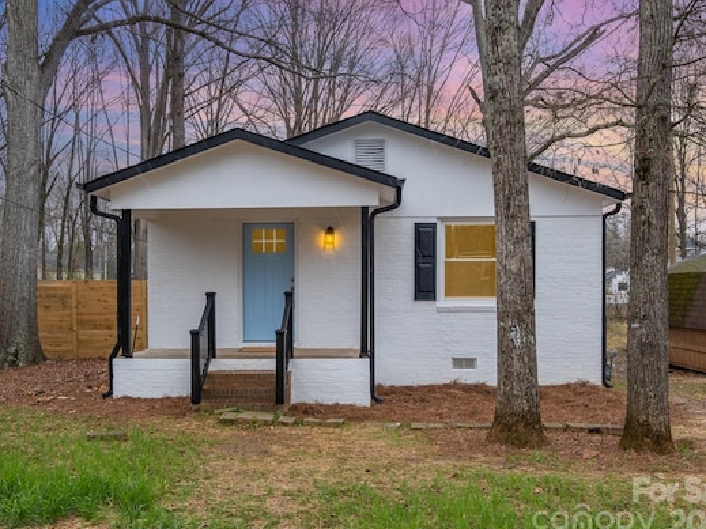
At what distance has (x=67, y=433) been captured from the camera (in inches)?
265

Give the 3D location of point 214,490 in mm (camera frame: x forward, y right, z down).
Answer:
(4849, -1029, 1674)

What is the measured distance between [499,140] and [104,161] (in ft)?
84.5

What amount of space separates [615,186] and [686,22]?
3.87 m

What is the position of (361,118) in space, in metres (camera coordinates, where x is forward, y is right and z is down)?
(9.99, 0.12, -2.21)

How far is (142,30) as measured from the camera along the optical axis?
20301mm

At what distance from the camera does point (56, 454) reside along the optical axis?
569 cm

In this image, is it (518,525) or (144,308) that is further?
(144,308)

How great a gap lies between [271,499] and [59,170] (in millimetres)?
25923

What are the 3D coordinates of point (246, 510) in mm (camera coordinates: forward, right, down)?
(4403, -714, 1656)

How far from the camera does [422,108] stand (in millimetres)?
22335

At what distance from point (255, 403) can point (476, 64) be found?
1224cm

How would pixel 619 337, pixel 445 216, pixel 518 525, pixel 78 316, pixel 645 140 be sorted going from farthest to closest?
pixel 619 337, pixel 78 316, pixel 445 216, pixel 645 140, pixel 518 525

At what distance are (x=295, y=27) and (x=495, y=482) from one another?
1917 centimetres

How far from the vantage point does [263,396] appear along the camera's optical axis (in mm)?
8117

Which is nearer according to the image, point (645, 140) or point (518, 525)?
point (518, 525)

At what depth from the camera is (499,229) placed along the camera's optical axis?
624 cm

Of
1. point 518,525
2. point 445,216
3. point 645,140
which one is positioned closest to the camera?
point 518,525

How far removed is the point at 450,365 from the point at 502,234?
165 inches

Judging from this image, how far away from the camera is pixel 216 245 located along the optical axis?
999cm

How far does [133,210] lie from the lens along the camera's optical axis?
8717mm

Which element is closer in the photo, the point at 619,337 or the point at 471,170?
the point at 471,170

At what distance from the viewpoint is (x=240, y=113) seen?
23.4 m
